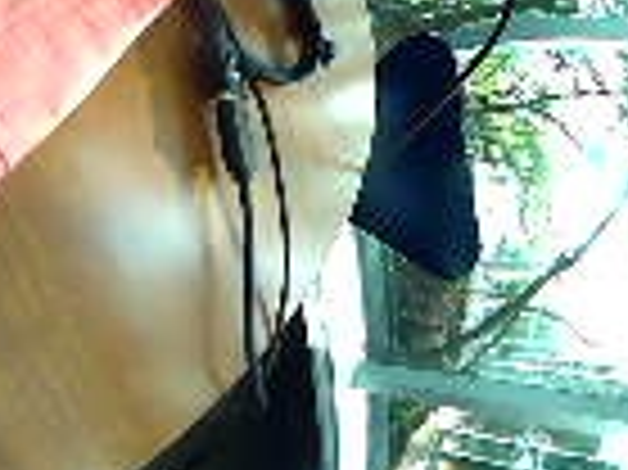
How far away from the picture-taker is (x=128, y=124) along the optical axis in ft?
0.332

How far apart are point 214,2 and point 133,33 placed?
46mm

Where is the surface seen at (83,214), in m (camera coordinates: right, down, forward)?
(-0.064, -0.008, 0.085)

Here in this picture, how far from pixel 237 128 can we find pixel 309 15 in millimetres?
131

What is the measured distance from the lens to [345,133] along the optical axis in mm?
248

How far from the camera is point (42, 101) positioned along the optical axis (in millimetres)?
69

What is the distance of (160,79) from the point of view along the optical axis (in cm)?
11.4

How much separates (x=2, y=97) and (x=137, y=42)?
6.0cm

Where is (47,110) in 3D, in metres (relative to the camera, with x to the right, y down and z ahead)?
(-0.063, -0.036, 0.070)

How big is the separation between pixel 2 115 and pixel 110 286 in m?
0.058

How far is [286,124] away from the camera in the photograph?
186 mm

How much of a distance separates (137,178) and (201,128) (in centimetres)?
3.7

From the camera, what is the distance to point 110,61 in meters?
0.090

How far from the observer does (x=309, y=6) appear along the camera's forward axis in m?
0.206

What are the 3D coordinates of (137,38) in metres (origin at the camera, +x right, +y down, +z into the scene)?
(-0.054, -0.073, 0.107)

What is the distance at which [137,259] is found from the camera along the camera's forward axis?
0.100m

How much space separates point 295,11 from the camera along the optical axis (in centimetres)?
21.0
